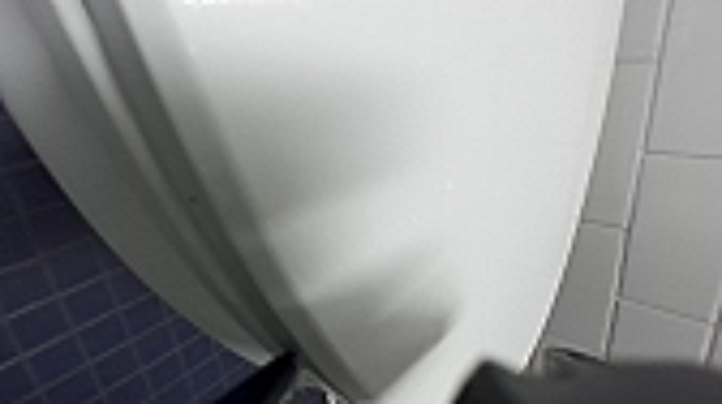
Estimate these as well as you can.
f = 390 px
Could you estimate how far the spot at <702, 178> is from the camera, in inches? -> Somewhere near 14.4 inches.
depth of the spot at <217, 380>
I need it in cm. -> I'd estimate 68.5 centimetres.
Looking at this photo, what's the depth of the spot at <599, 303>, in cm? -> I'd estimate 45.7 centimetres.
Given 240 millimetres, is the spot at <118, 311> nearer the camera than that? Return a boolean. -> false
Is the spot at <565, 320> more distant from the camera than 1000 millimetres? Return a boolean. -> false
